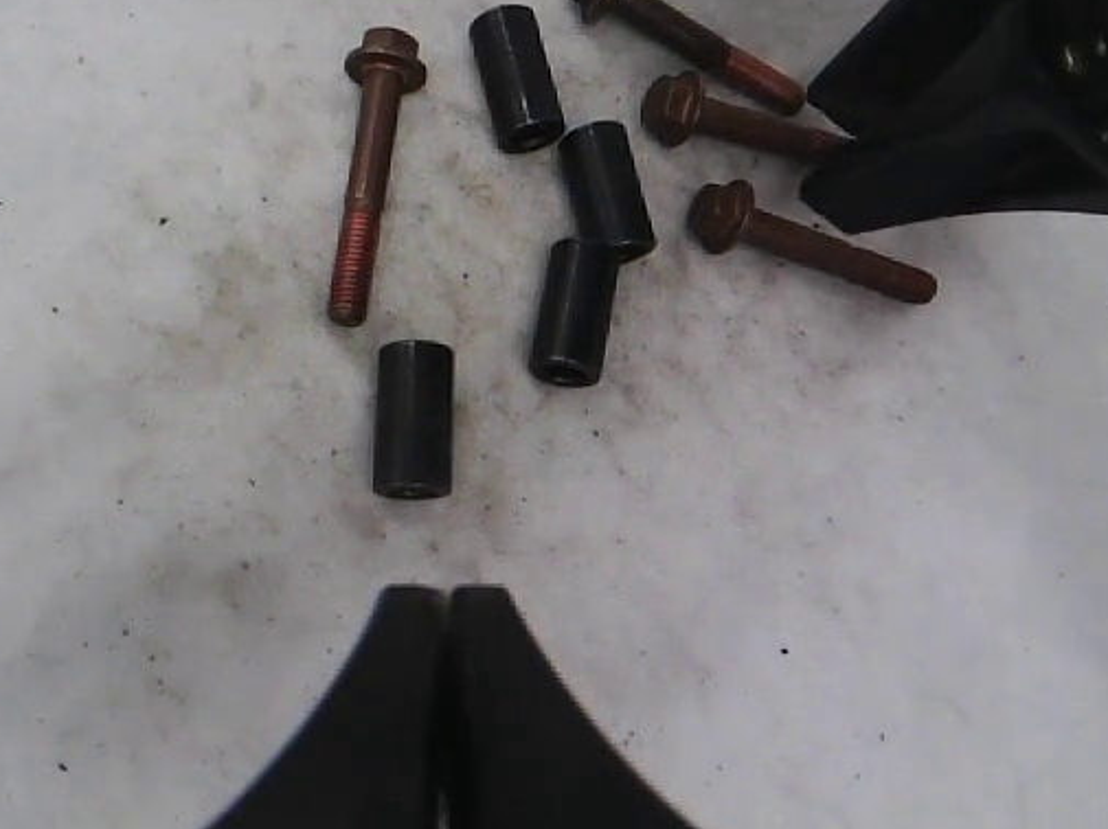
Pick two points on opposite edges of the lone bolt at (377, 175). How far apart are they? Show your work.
Actual size: about 6.6 cm
Endpoints: (370, 294), (388, 27)
Size in the image = sqrt((388 - 370)^2 + (294 - 27)^2) = 268 px
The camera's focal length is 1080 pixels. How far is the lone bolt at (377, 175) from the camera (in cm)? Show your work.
Distance from the camera = focal length * actual size / size in the image = 1080 * 6.6 / 268 = 26.6 cm
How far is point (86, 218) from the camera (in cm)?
24.5
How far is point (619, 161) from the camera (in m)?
0.273
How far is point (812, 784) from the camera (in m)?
0.257
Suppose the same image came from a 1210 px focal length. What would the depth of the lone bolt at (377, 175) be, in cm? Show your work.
Distance from the camera = focal length * actual size / size in the image = 1210 * 6.6 / 268 = 29.8 cm
